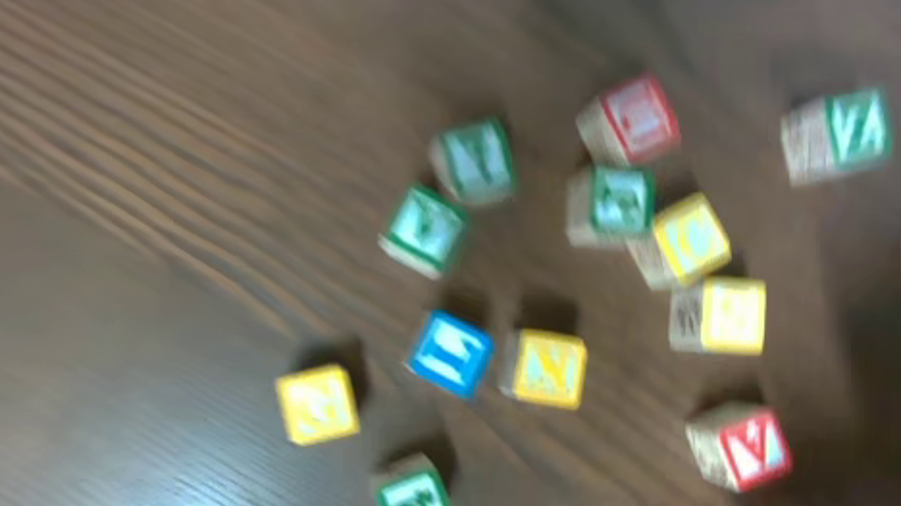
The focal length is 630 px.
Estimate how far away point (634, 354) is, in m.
0.321
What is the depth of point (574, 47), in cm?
32.2
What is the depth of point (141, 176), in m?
0.315
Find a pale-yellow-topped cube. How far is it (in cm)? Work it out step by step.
Pixel: (690, 233)
Edge pixels: (674, 204), (708, 272)
Apparent size = √((708 − 674)² + (272 − 204)²) = 76 px
True size ≈ 3.5 cm
Depth = focal length × true size ÷ apparent size = 630 × 3.5 ÷ 76 = 29.0 cm
